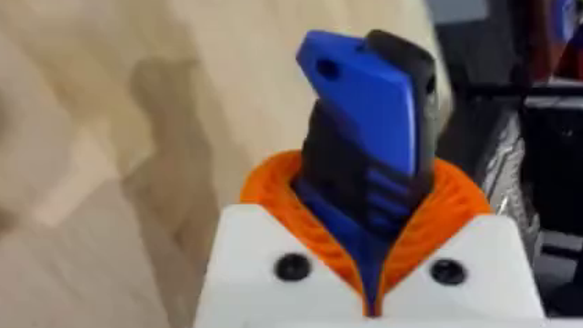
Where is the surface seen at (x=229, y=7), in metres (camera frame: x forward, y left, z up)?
(0.288, 0.035, 0.089)

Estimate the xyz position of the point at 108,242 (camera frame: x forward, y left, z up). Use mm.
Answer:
(249, 82, -35)

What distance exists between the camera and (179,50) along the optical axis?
266 mm

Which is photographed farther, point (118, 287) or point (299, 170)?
point (118, 287)

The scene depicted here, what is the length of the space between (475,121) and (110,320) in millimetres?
372

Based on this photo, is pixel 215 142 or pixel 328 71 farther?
pixel 215 142

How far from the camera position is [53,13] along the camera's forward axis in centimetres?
21.9

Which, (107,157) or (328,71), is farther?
(107,157)

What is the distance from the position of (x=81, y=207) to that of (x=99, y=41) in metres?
0.074

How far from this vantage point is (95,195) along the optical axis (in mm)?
241

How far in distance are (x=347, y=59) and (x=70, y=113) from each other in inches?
4.96

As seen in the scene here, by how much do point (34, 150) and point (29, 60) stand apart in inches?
1.42

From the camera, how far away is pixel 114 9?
0.781 feet

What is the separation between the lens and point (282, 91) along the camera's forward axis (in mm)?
329

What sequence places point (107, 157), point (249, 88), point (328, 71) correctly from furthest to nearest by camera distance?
point (249, 88) > point (107, 157) > point (328, 71)

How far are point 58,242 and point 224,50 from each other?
0.416 ft

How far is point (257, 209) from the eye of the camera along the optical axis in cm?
18.0

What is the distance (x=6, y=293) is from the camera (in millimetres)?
218

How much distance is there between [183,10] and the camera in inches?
10.46

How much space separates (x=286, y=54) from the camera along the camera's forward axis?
0.329 metres

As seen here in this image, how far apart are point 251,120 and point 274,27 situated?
0.061m

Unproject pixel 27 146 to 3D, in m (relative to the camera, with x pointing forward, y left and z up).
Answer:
(0.217, 0.104, 0.008)

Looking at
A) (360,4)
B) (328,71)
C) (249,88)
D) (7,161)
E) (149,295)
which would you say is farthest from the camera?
(360,4)
